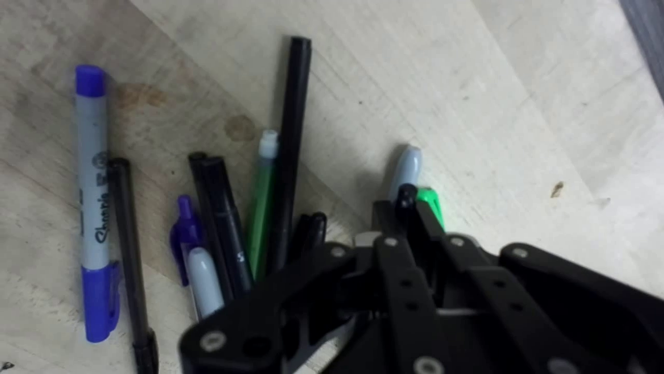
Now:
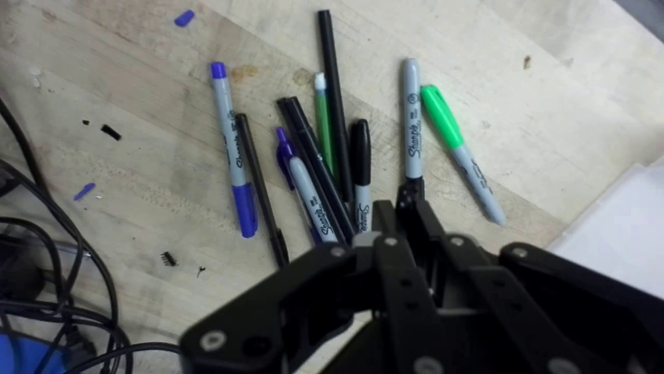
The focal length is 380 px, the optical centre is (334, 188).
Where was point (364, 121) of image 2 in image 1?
[322, 216]
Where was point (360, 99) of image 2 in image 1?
[324, 183]
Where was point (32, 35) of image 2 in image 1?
out of view
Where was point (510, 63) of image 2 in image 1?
[537, 186]
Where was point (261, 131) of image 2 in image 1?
[152, 192]
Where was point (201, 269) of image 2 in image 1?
[6, 366]
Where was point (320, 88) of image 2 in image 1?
[267, 155]
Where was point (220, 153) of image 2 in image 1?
[70, 209]
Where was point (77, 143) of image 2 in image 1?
out of view
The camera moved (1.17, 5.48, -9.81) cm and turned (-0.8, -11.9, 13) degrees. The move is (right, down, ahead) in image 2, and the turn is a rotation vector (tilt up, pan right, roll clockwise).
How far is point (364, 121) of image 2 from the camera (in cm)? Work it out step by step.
Match in image 1: (322, 216)
Lens distortion: small
Corrected for the turn = (322, 216) rotated by (0.8, 11.9, -13) degrees = (407, 204)
Disparity in y = 204 - 121 = 83 px
Pixels from centre = 204 - 188 = 16 px
Depth = (focal length * move down - pixels from centre * move ahead) / disparity = (380 * 5.48 - 16 * (-9.81)) / 83 = (2082.4 - (-156.96)) / 83 = 2239.36 / 83 = 27.0 cm
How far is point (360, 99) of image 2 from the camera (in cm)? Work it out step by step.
Match in image 1: (324, 183)
Lens distortion: small
Corrected for the turn = (324, 183) rotated by (0.8, 11.9, -13) degrees = (402, 171)
Disparity in y = 171 - 99 = 72 px
Pixels from centre = 171 - 188 = -17 px
Depth = (focal length * move down - pixels from centre * move ahead) / disparity = (380 * 5.48 - (-17) * (-9.81)) / 72 = (2082.4 - 166.77) / 72 = 1915.63 / 72 = 26.6 cm
